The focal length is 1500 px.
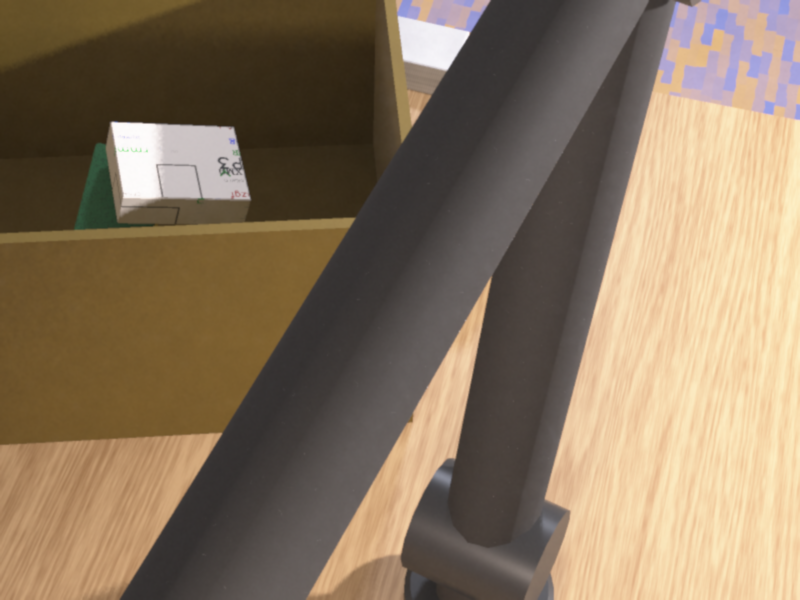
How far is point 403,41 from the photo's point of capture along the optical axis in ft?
4.389

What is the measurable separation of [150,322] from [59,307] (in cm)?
6.1

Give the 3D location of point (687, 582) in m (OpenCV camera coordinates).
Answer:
(0.199, 0.196, 1.038)

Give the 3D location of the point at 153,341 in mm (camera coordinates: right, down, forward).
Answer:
(-167, 28, 1016)

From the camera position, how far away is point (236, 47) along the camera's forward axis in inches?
47.30

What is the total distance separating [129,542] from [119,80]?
1.279 ft

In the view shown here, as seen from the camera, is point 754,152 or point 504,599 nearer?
point 504,599

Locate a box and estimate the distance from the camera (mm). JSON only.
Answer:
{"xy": [176, 174], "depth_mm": 1064}

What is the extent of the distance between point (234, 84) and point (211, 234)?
1.064 ft

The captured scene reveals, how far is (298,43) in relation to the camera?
3.949 ft

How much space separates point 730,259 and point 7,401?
0.584m

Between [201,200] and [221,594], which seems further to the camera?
[201,200]

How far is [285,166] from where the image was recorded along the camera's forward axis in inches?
50.32

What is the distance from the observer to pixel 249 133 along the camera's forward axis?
1.276 metres

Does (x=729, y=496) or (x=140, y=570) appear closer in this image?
(x=140, y=570)

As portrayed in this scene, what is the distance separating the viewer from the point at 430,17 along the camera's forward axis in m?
2.588

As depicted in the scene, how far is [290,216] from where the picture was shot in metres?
1.242

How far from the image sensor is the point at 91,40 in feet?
3.882
